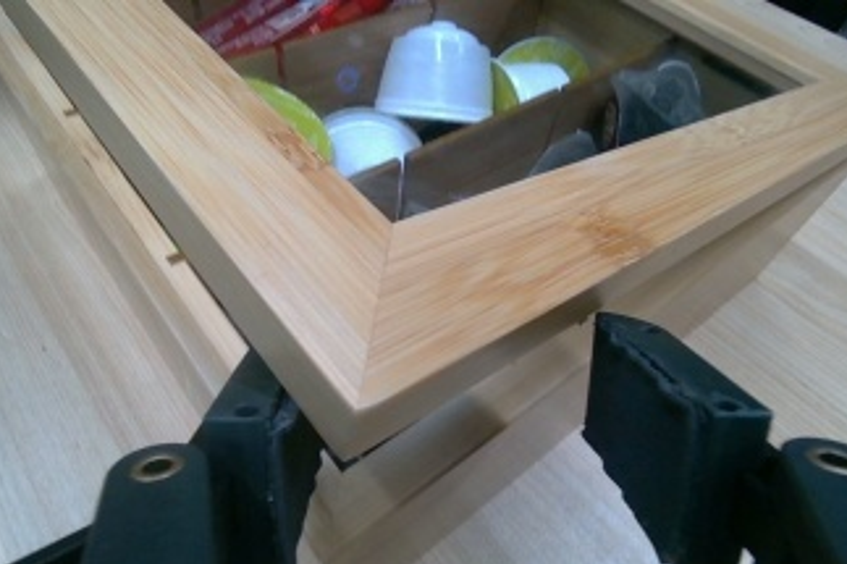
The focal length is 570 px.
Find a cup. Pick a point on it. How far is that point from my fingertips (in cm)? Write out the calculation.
Where the fingertips would meet: pixel (453, 347), depth ≈ 11.2 cm
Cup: pixel (433, 87), depth ≈ 20.3 cm
Ahead = object depth - fingertip depth = 20.3 - 11.2 = 9.1 cm
Right of the fingertips ≈ 0.0 cm
Down from the fingertips ≈ -8.7 cm
Total distance = sqrt(ahead^2 + right^2 + down^2) = sqrt(9.1^2 + 0.0^2 + (-8.7)^2) = 12.6 cm
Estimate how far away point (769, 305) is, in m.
0.245
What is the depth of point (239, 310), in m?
0.083
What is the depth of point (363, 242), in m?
0.086
